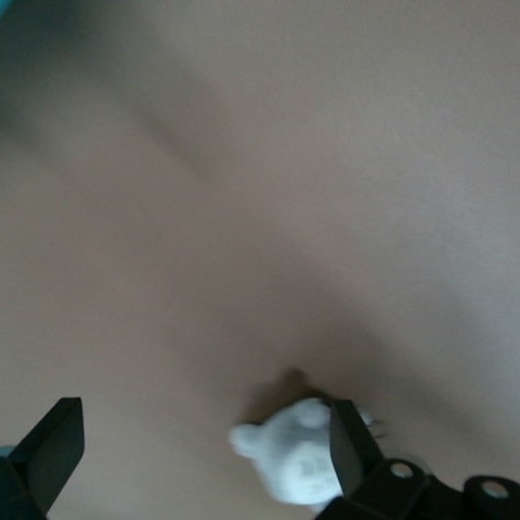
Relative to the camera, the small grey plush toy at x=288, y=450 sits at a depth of 34.7 cm.
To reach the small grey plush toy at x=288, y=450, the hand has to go right.
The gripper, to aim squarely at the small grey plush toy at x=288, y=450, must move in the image down.
